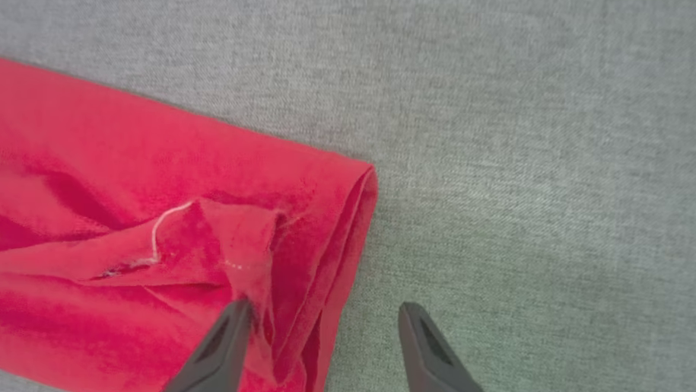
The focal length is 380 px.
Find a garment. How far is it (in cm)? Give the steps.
Pixel: (64, 214)
Edge pixels: (34, 379), (117, 91)
Size in pixels = sqrt((117 - 34)**2 + (379 - 91)**2) = 300 px
Real size ~ 12.1 cm
Distance from the camera = focal length * real size / size in pixels = 380 * 12.1 / 300 = 15.3 cm
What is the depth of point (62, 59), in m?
0.155
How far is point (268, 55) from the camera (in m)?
0.139
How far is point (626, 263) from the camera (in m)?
0.119
